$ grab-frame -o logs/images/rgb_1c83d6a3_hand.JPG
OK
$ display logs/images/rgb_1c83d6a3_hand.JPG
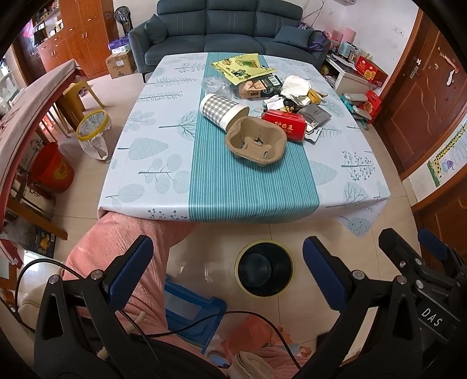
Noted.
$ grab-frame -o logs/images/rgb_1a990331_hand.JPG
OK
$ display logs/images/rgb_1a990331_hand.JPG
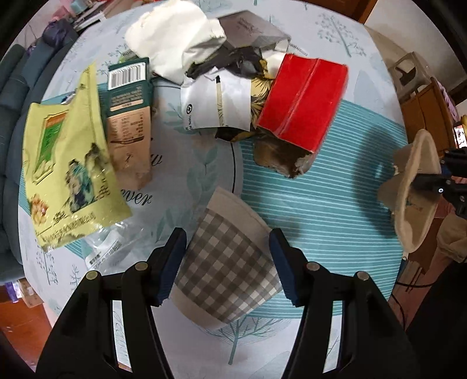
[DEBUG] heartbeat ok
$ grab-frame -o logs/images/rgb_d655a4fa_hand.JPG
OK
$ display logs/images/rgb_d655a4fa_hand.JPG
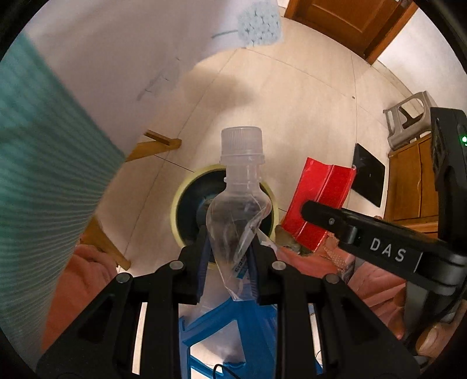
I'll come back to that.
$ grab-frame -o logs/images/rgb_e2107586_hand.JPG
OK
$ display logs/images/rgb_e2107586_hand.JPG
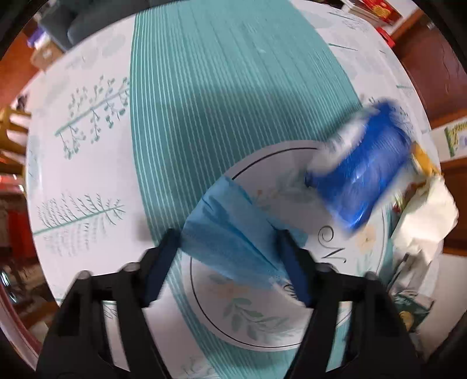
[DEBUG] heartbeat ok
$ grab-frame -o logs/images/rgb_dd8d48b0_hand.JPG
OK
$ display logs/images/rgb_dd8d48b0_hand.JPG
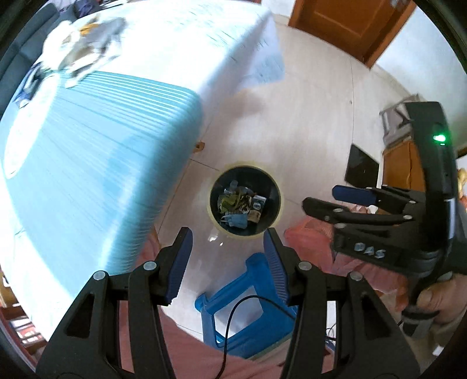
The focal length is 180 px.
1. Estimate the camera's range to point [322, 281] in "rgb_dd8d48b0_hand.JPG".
6.2 centimetres.
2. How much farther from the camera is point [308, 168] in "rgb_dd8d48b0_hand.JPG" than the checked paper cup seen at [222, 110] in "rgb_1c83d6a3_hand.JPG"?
52.9 centimetres.
